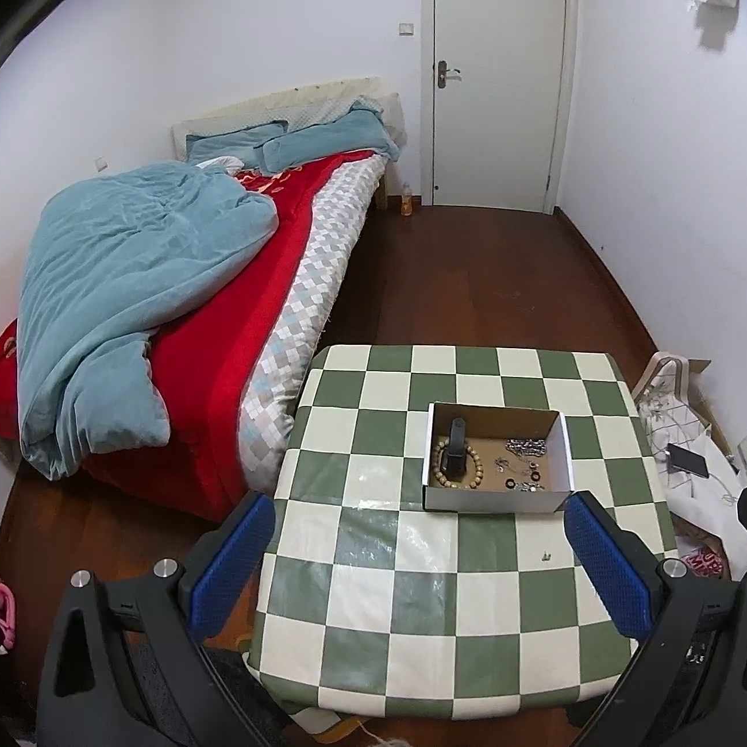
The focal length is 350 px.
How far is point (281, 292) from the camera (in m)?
0.678
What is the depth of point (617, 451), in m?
0.471
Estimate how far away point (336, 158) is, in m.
1.372
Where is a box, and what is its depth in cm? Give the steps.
Location: (489, 426)
Edges: (496, 513), (501, 407)
Apparent size = sqrt((501 - 496)^2 + (513 - 407)^2) = 106 px
Physical size: about 13.5 cm
Distance = focal length * physical size / apparent size = 350 * 13.5 / 106 = 44.6 cm
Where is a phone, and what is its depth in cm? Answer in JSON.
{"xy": [681, 460], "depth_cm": 69.6}
